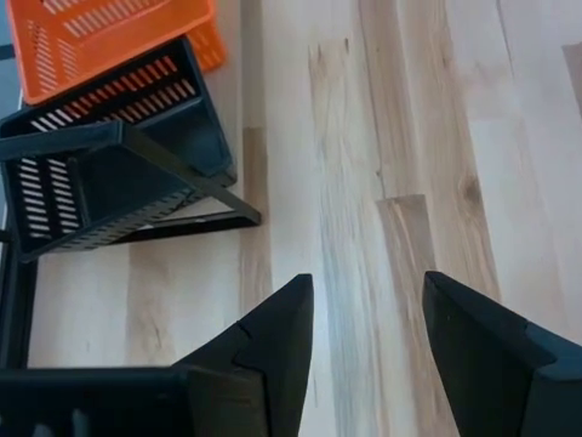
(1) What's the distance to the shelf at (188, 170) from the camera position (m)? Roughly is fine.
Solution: Roughly 0.22 metres.
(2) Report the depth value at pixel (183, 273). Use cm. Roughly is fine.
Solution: 35 centimetres.
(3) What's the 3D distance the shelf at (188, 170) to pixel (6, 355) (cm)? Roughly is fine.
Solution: About 27 centimetres, straight-line.
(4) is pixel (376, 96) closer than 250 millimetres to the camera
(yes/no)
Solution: no
